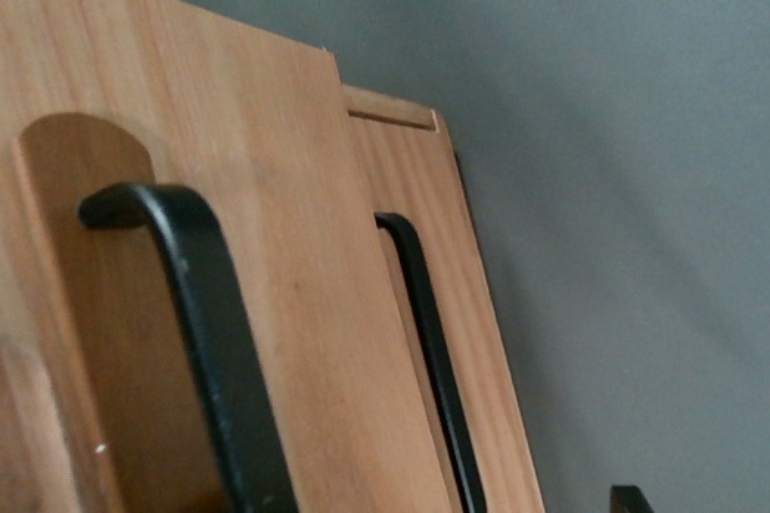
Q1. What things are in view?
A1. Two wooden panels, two black handles, a grey wall behind them and a small dark object at the bottom edge.

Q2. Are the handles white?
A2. No, the handles are black.

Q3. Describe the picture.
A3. A tilted close-up shows light wooden panels, like cabinet or drawer fronts, fitted with dark bar handles against a plain grey background.

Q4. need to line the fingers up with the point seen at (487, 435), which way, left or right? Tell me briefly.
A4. Right, as far as I can tell.

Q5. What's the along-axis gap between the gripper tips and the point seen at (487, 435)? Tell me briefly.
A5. Approx. 7.0 inches.

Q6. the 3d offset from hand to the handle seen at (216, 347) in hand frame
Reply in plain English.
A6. Should be 1.5 inches to the left, 2.0 inches up and 1.8 inches back.

